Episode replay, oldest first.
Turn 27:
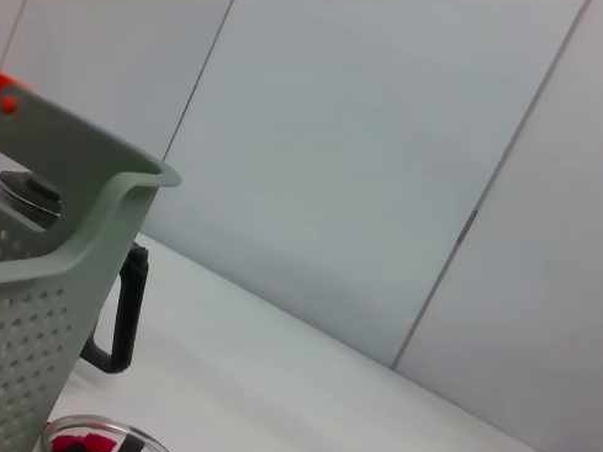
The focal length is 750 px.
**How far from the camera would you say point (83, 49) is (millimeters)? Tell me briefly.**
972 mm.

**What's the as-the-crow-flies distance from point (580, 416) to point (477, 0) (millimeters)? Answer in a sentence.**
They're about 479 mm apart.

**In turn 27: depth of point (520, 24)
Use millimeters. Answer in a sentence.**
Point (520, 24) sits about 852 mm away.

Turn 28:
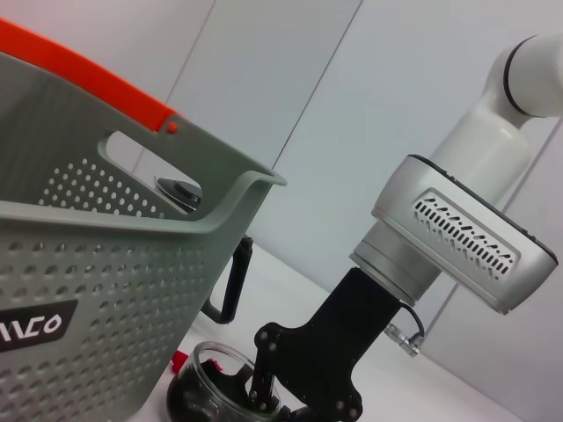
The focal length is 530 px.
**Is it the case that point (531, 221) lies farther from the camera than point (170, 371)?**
yes

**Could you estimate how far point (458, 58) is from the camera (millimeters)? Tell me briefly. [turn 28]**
Approximately 862 mm.

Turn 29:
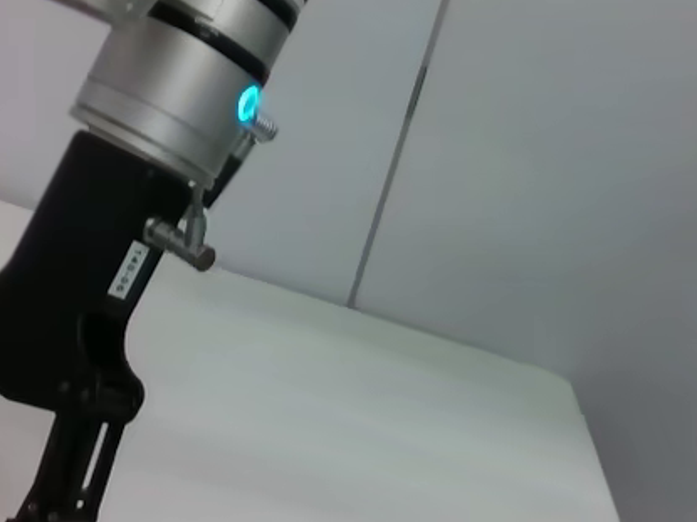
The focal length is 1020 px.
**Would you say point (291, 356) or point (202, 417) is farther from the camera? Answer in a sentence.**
The more distant is point (291, 356).

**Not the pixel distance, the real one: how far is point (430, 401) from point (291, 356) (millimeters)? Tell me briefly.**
~104 mm

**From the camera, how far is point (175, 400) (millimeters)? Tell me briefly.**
Estimated at 609 mm.

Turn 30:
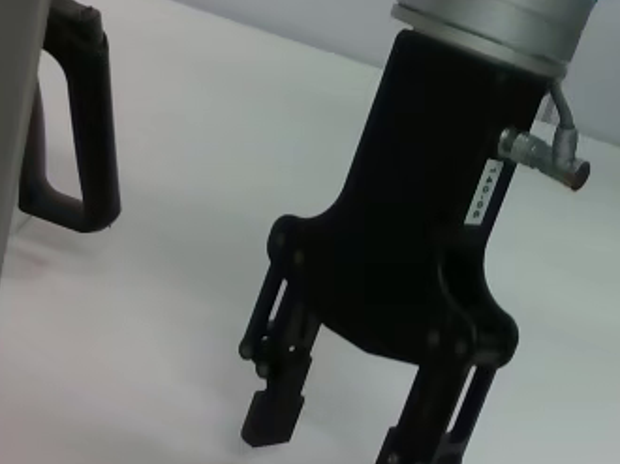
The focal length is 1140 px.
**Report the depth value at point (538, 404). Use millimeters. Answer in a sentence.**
It's roughly 483 mm from the lens.

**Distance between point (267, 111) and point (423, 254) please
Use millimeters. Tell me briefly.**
Straight line: 419 mm.

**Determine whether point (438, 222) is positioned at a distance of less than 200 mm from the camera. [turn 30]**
no

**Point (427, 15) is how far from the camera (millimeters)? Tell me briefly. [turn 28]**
Close to 879 mm.

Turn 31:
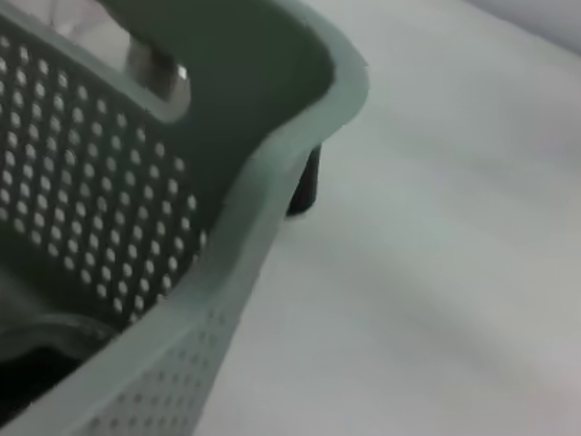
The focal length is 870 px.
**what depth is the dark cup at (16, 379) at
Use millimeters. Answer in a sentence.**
It's roughly 329 mm from the lens.

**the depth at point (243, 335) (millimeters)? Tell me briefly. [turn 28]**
594 mm.

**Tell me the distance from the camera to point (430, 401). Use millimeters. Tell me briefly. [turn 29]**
Estimated at 721 mm.

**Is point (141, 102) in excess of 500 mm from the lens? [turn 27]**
yes

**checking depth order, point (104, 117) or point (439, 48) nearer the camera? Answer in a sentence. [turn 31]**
It's point (104, 117).

